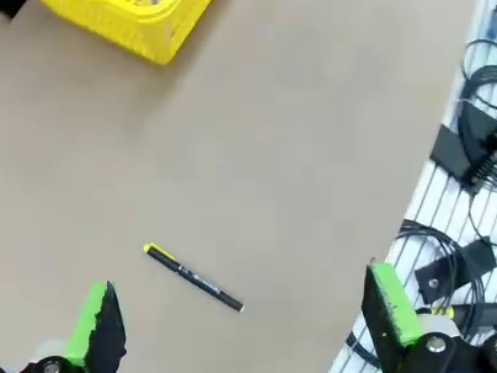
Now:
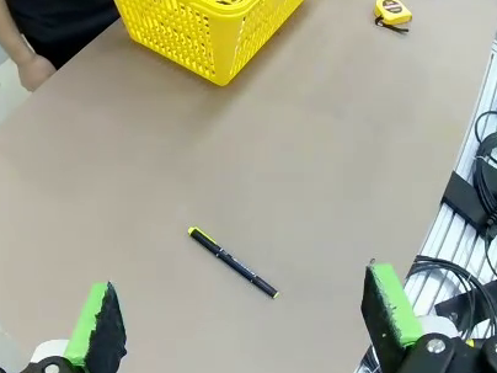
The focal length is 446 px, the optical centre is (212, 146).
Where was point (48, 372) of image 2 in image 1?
on the gripper
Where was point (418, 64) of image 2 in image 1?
[398, 6]
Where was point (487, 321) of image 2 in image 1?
[468, 286]
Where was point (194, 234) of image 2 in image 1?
[151, 252]
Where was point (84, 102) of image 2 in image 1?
[14, 101]
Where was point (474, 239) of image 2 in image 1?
[457, 194]
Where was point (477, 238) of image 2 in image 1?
[461, 193]
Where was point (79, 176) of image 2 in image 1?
[23, 193]
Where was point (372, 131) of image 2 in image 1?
[343, 101]
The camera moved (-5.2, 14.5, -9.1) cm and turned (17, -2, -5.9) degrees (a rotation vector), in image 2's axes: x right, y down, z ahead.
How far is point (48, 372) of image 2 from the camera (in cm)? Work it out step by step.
Same point in image 1: it moves with the camera, so can't triangulate
Depth ≈ 9.1 cm
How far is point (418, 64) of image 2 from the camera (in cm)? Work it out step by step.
Same point in image 1: (398, 6)
Lens distortion: too large to triangulate
Depth ≈ 69.9 cm
